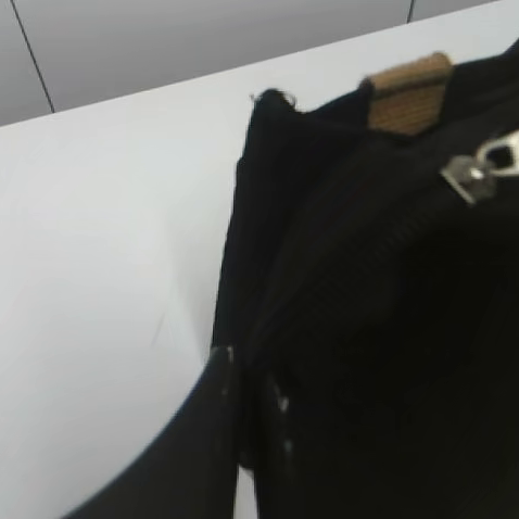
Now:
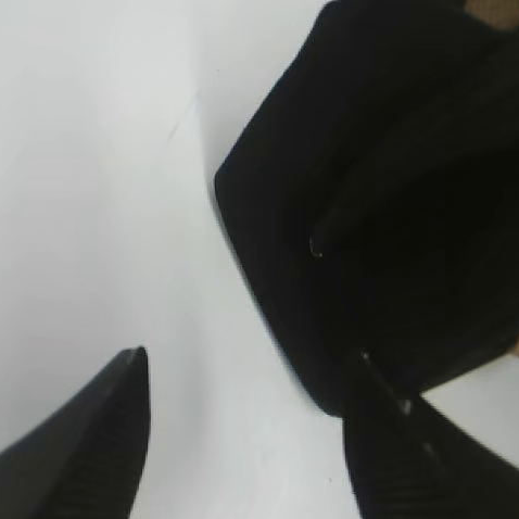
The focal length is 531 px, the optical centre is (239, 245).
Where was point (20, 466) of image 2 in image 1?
on the gripper
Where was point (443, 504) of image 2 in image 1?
on the gripper
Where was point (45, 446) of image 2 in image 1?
on the gripper
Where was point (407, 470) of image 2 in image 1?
on the gripper
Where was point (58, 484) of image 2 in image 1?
on the gripper
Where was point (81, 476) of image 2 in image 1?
on the gripper
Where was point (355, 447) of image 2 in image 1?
on the gripper
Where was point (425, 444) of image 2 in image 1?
on the gripper
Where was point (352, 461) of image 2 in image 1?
on the gripper
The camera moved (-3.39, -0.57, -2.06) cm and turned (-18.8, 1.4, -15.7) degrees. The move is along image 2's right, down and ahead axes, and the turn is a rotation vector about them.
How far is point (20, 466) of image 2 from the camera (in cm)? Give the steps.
Match in image 1: it moves with the camera, so can't triangulate
Depth ~ 7.2 cm
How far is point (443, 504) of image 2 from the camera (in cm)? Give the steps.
Match in image 1: it moves with the camera, so can't triangulate
Depth ~ 6.8 cm
